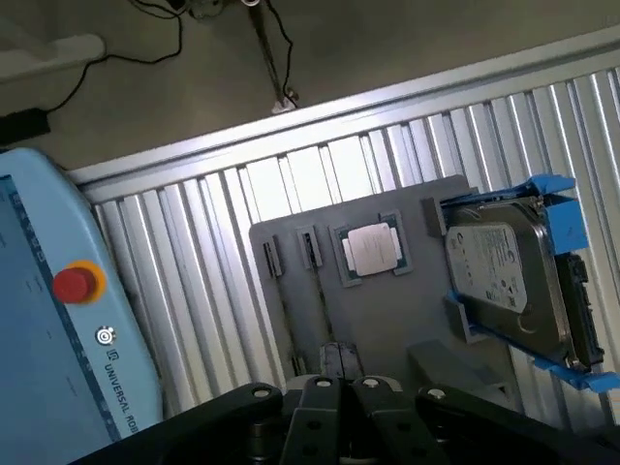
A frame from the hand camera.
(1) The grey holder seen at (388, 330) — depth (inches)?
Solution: 13.8 in
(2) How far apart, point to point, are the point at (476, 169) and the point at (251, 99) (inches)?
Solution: 39.9 in
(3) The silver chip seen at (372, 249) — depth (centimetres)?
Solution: 33.7 cm
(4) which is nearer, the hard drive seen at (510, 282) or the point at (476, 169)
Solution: the hard drive seen at (510, 282)
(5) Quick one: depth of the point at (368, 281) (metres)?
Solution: 0.351 m
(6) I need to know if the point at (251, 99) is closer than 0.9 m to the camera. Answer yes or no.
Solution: no
